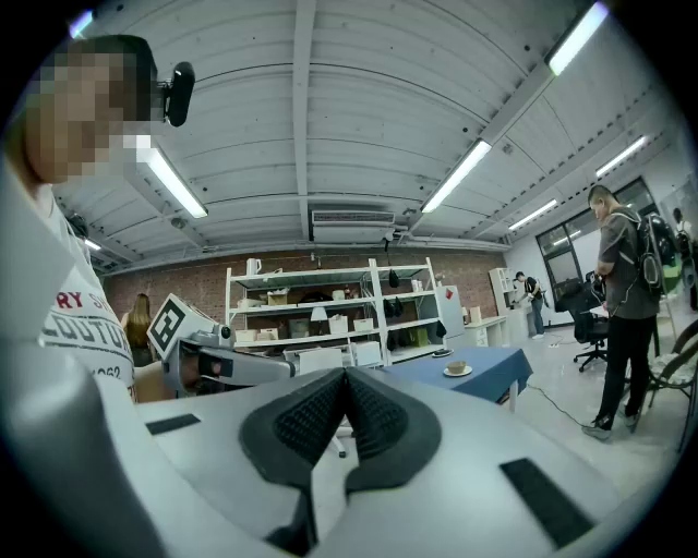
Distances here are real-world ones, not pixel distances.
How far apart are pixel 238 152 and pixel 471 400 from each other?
6.865 ft

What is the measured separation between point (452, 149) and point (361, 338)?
2.865 m

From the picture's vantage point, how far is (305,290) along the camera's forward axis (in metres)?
2.520

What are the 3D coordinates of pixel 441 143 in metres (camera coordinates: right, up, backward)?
(1.010, 1.571, -1.360)

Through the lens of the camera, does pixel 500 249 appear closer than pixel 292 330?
No

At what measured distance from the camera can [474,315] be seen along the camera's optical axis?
2945mm

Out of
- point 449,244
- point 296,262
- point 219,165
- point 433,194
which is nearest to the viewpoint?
point 219,165

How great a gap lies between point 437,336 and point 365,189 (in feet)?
7.601

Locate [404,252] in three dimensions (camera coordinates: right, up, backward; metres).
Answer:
(1.076, 0.640, -3.178)

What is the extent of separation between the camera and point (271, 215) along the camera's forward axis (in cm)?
222.3

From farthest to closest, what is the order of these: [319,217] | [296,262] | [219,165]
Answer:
[296,262], [319,217], [219,165]

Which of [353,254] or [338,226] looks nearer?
[338,226]

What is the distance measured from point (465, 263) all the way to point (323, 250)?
3.283 meters

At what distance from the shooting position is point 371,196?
216.1 cm

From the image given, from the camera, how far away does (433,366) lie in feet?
3.046

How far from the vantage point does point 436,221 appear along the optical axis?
3.008 meters

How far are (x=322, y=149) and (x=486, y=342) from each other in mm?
3840

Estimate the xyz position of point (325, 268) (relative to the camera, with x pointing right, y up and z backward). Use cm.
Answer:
(-41.6, 26.1, -273.2)

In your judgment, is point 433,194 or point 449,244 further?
point 449,244

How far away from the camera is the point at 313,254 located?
2.364 meters

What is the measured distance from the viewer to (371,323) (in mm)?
1994

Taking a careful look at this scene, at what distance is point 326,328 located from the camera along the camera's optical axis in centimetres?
232.8

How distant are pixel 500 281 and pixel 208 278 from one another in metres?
6.125
